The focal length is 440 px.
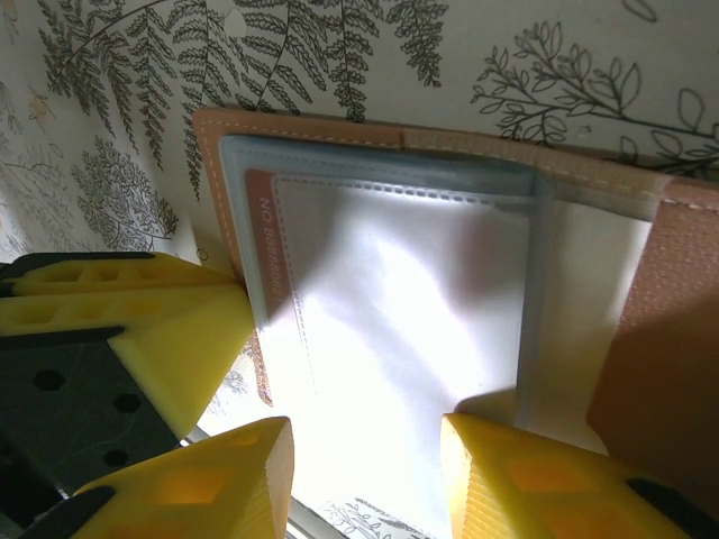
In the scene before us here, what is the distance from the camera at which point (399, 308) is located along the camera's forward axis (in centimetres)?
9.6

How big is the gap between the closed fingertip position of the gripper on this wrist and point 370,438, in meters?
0.04

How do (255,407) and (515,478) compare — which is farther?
(255,407)

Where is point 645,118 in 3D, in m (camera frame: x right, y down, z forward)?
(0.040, -0.021, 0.061)

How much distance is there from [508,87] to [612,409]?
0.199 ft

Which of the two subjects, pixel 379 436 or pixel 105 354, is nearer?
pixel 105 354

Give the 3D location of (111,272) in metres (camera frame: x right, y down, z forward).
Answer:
(-0.077, 0.001, 0.134)

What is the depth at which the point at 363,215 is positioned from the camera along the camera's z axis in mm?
89

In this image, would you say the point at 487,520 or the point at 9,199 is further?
the point at 9,199

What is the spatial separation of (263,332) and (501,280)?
0.08 m

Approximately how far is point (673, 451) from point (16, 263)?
17.2 centimetres

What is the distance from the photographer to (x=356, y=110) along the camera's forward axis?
88 mm

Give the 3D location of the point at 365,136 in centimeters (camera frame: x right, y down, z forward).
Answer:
(0.1, -2.6, 8.7)

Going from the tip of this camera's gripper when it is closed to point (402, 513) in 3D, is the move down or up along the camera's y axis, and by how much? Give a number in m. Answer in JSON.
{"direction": "down", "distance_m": 0.044}

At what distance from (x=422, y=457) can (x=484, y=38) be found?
0.330ft

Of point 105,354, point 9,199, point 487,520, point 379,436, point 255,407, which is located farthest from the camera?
point 9,199

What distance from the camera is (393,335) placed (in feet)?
0.33

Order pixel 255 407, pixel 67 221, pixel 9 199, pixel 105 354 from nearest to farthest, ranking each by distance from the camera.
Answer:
pixel 105 354 < pixel 255 407 < pixel 67 221 < pixel 9 199

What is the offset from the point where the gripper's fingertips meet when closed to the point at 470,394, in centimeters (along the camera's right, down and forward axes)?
(2.2, -0.8, 0.3)

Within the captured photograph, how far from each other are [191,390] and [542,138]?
10.2 cm

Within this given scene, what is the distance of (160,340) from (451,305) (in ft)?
0.23

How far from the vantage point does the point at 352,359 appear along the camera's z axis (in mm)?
114

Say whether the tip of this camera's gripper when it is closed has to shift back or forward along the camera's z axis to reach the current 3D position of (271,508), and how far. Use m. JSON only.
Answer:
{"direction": "back", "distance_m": 0.020}

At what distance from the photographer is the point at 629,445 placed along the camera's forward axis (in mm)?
81

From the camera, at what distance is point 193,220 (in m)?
0.14

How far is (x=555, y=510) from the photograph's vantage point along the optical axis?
0.06 m

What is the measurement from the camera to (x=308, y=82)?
9.2 cm
